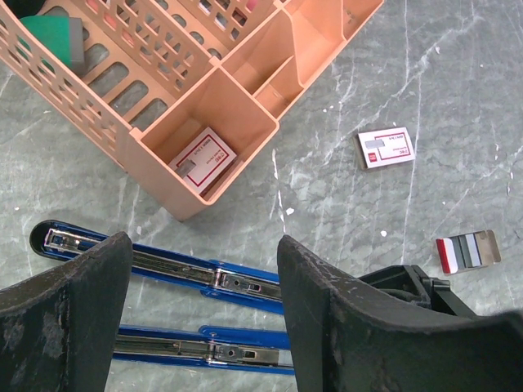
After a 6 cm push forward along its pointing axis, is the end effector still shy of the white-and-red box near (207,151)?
Yes.
